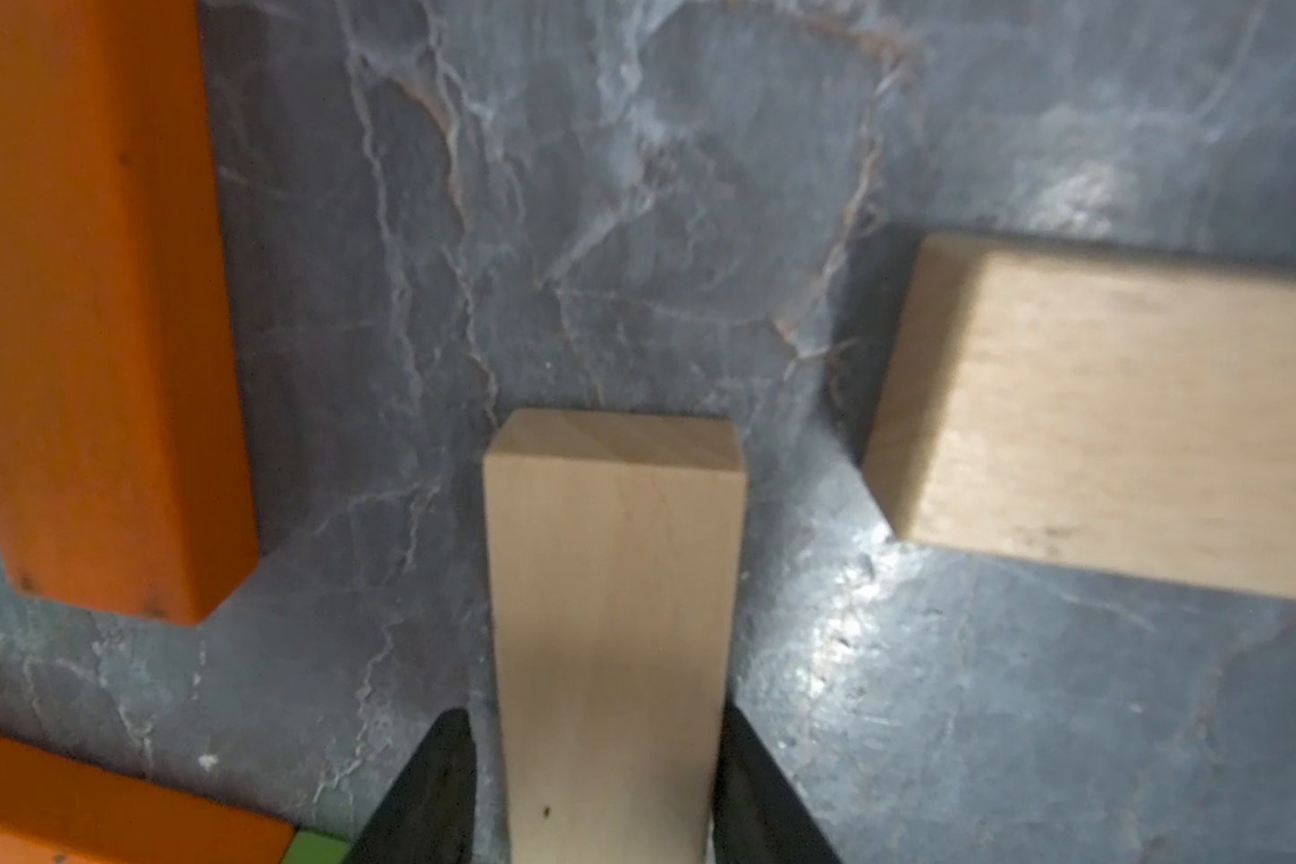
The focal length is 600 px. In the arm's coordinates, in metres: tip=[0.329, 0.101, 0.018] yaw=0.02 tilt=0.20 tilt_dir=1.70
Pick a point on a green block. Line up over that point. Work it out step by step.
Green block: at (314, 857)
Spot straight below the gripper: (598, 755)
Offset right in the image ≈ -0.055 m
Offset up in the image ≈ -0.032 m
Image right, in the arm's axes = (cos(yaw), sin(yaw)) = (cos(0.02), sin(0.02)) = (1.000, 0.020)
Image up, in the arm's axes = (-sin(yaw), cos(yaw)) = (-0.020, 1.000)
Move = offset right × image right + offset up × image up = -0.055 × (1.000, 0.020) + (-0.032) × (-0.020, 1.000) = (-0.054, -0.033) m
Goal = tip + move = (0.329, 0.101) + (-0.054, -0.033) = (0.275, 0.068) m
Distance to move = √((-0.054)² + (-0.033)²) = 0.063 m
Already lined up (within 0.02 m)? 0.063 ≥ 0.02, so no
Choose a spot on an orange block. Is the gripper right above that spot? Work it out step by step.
Orange block: at (15, 14)
Spot straight below the gripper: (598, 755)
Offset right in the image ≈ -0.062 m
Offset up in the image ≈ 0.095 m
Image right, in the arm's axes = (cos(yaw), sin(yaw)) = (cos(0.02), sin(0.02)) = (1.000, 0.020)
Image up, in the arm's axes = (-sin(yaw), cos(yaw)) = (-0.020, 1.000)
Move = offset right × image right + offset up × image up = -0.062 × (1.000, 0.020) + 0.095 × (-0.020, 1.000) = (-0.064, 0.094) m
Goal = tip + move = (0.329, 0.101) + (-0.064, 0.094) = (0.265, 0.195) m
Distance to move = √((-0.064)² + 0.094²) = 0.114 m
Lined up (within 0.02 m)? 0.114 ≥ 0.02, so no
